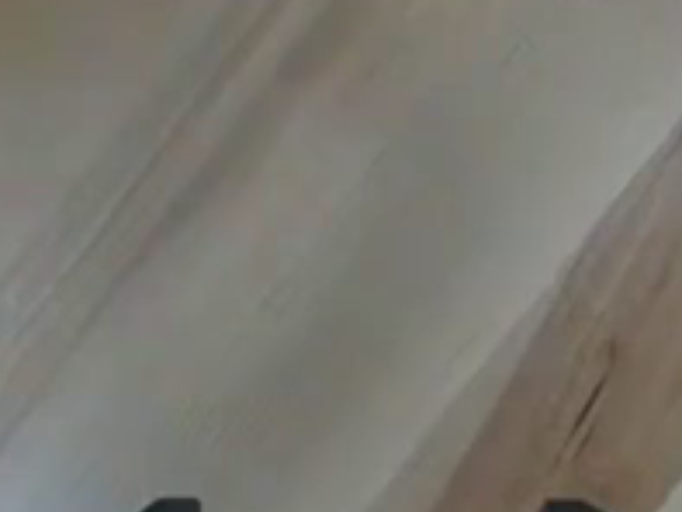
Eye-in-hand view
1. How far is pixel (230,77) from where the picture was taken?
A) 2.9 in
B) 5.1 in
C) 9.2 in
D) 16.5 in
C
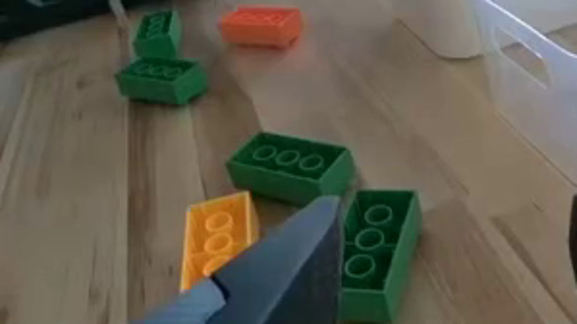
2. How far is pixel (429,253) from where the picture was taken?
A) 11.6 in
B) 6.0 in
A
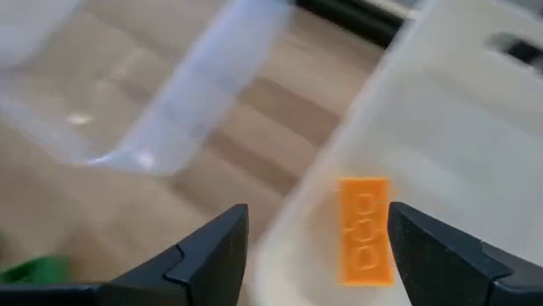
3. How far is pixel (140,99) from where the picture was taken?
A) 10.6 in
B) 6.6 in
A
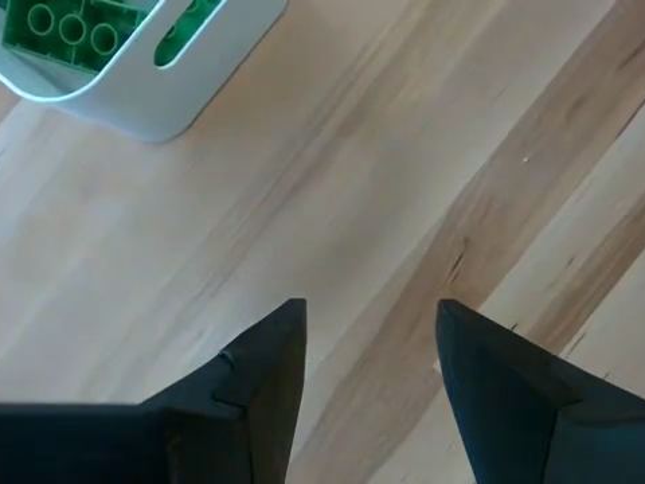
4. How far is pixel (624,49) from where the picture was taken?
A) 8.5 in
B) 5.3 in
A
